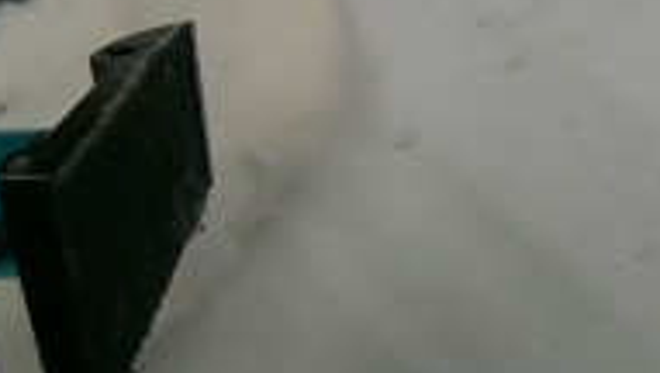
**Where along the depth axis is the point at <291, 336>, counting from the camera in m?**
Looks like 0.147 meters.

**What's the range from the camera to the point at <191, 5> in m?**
Its depth is about 0.187 meters.

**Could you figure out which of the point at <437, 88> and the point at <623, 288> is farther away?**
The point at <437, 88>, it's more distant.

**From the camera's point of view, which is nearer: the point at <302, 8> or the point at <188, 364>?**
Pretty sure it's the point at <188, 364>.

